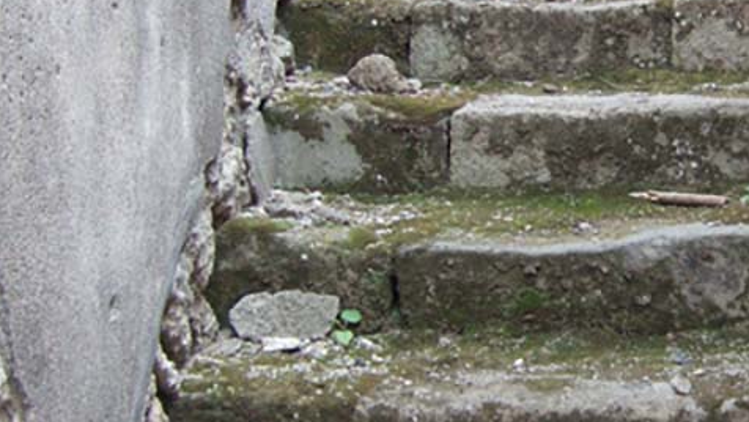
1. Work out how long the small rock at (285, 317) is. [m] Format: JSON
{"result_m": 0.15}
